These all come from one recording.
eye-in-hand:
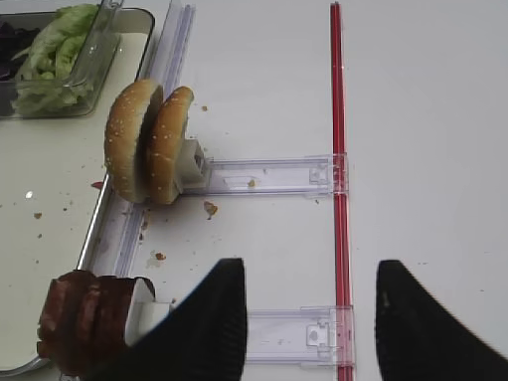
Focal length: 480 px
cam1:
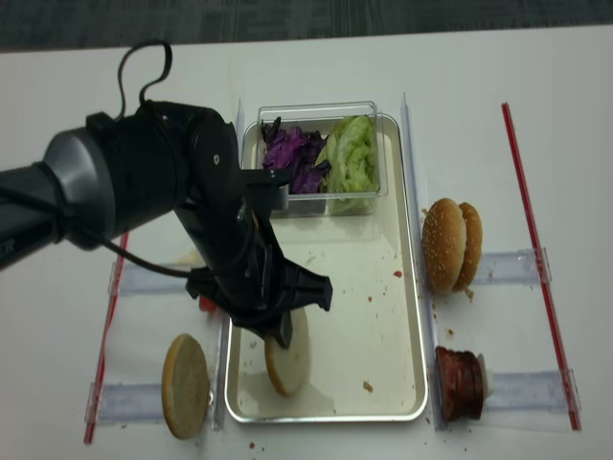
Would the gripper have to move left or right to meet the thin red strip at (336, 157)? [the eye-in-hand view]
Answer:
right
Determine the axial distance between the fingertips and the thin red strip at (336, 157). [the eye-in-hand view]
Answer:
26.1 centimetres
